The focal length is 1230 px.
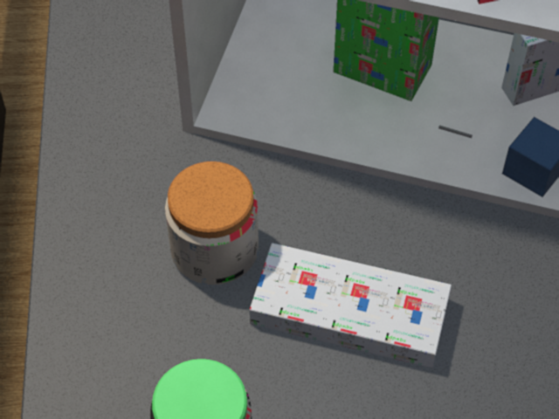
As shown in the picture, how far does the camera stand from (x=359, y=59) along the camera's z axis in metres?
1.29

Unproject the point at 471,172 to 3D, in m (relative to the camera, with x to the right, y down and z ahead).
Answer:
(0.196, -0.038, 1.255)

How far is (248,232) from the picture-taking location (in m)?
1.15

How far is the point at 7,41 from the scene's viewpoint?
237.6cm

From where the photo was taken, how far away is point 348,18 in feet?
4.10

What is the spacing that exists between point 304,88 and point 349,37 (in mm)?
80

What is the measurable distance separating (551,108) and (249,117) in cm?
32.1

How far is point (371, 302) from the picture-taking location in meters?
1.15

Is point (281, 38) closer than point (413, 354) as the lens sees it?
No

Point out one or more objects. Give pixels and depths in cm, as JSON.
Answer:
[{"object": "jar", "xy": [212, 223], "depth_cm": 112.1}]

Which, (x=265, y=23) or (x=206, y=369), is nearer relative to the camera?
(x=206, y=369)

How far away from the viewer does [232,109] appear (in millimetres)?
1302

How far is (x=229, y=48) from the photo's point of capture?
1350 millimetres

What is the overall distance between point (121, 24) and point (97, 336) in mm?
399

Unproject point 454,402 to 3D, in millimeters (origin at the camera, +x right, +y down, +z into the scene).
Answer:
(161, 177, 1125)

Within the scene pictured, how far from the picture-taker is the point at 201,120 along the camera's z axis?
1293 mm

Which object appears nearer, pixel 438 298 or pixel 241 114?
pixel 438 298

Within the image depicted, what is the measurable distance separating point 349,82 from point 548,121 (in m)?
0.21
